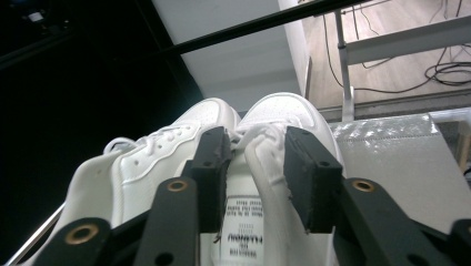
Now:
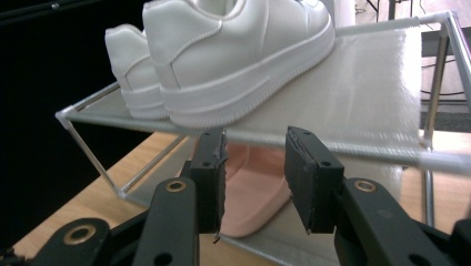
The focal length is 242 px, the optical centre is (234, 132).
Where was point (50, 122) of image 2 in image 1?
out of view
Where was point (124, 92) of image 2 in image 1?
out of view
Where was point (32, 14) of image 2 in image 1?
out of view
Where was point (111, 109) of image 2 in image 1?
out of view
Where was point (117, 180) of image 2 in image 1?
out of view
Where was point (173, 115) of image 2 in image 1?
out of view
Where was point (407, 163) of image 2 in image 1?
out of view
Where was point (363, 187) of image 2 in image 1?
on the gripper
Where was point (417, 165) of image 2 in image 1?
out of view
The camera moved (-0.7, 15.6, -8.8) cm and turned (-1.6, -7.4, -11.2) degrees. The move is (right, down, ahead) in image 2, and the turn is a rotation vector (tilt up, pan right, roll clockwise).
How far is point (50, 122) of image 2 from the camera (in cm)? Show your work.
Match in image 1: out of view, so can't triangulate
Estimated depth ~ 102.7 cm
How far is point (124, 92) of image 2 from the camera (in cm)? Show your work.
Match in image 1: out of view, so can't triangulate
Estimated depth ~ 25.2 cm
